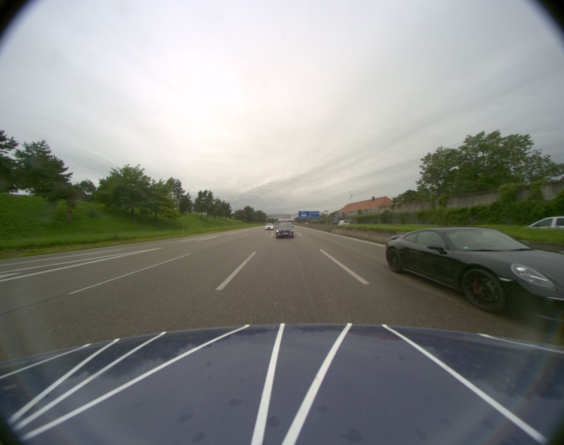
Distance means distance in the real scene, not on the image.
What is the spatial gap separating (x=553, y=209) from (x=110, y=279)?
3870 cm

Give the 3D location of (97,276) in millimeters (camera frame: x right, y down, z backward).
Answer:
(-6420, 1806, -6855)

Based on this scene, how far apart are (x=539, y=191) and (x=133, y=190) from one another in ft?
189

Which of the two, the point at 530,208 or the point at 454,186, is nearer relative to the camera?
the point at 530,208

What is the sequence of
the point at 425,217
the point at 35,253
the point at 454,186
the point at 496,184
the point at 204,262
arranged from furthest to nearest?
the point at 425,217
the point at 454,186
the point at 496,184
the point at 35,253
the point at 204,262

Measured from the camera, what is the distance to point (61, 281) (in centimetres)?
646

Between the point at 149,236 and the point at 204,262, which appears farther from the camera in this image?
the point at 149,236

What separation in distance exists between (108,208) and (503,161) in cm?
6544

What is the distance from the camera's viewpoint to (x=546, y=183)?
23.2m

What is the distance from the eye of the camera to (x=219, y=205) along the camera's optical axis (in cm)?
6795

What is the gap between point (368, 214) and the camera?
6498cm

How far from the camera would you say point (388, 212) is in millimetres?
52604

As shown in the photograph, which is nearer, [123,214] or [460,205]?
[460,205]

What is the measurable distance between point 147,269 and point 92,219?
30.4 metres

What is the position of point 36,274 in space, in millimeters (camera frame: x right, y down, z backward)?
(-9379, 1879, -7540)

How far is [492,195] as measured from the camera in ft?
94.8

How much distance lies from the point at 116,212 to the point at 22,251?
23.7 m

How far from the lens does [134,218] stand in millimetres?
36795

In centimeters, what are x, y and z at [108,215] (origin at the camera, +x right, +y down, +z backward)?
(-2873, -149, -3251)

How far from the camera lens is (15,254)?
14387 millimetres

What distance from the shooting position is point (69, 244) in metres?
18.1

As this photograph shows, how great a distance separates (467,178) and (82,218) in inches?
2386

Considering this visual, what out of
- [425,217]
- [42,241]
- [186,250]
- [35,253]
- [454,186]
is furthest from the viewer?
[425,217]
